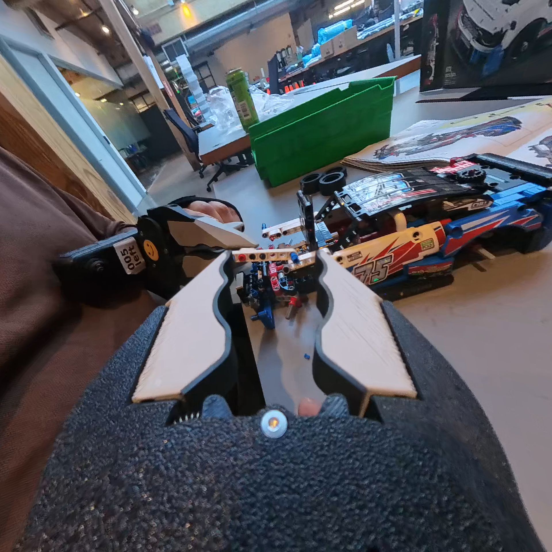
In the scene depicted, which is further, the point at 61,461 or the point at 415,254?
the point at 415,254

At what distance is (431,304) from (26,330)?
12.18 inches

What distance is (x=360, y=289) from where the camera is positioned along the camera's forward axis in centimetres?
10.1

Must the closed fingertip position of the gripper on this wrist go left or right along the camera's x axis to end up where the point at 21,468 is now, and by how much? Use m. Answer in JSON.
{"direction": "left", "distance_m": 0.155}

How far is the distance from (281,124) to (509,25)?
0.465m

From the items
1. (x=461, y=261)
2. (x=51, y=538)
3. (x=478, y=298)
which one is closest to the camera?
(x=51, y=538)

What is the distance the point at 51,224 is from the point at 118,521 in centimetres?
29.1

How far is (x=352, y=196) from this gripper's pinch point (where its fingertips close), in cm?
11.8

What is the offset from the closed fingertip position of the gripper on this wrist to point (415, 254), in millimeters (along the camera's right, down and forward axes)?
(116, -3, 38)

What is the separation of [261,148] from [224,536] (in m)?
0.507

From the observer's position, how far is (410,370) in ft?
0.222

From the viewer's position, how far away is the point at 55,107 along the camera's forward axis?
10.312 ft

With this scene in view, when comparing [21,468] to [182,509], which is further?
[21,468]

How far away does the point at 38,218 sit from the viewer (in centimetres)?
22.1

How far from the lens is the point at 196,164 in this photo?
4.612 metres

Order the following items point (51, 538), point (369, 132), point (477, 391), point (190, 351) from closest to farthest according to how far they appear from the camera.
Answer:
point (51, 538)
point (190, 351)
point (477, 391)
point (369, 132)

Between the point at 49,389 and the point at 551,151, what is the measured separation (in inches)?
18.78

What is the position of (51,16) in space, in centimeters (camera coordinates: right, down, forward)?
(-390.1, -452.1, 403.1)

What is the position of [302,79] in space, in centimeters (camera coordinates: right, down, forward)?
(44.7, -330.2, 389.7)

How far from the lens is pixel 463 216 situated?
18.6cm

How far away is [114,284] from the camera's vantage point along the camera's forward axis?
239 millimetres

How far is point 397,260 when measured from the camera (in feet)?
0.632

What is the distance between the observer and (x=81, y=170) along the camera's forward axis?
0.735m

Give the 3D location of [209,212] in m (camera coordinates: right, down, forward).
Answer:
(-0.076, -0.072, 0.264)

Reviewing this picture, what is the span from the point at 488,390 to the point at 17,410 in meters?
0.298

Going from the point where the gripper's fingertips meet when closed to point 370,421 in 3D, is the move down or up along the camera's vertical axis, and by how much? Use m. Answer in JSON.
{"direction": "down", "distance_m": 0.047}

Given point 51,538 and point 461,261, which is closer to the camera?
point 51,538
